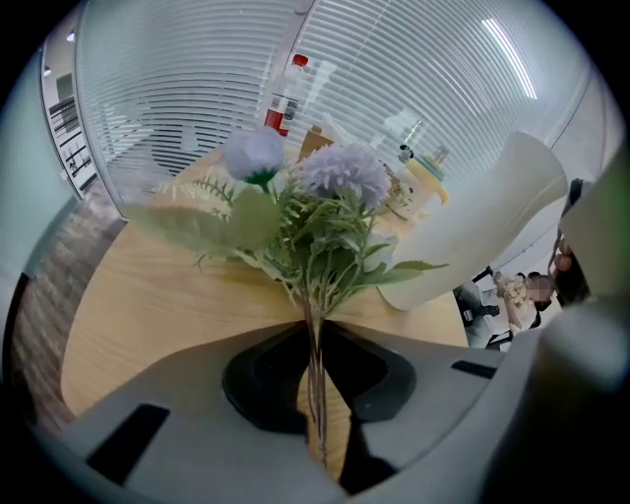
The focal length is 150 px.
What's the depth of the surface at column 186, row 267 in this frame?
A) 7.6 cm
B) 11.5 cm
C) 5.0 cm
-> B)
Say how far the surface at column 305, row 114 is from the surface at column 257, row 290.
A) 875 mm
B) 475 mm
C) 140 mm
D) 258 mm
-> B)
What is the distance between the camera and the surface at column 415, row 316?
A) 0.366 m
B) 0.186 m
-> B)
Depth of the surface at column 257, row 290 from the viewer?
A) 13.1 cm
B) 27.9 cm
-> A)
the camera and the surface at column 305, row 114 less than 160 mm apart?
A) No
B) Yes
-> A)
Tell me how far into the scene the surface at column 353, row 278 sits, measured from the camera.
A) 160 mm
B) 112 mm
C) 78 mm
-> B)
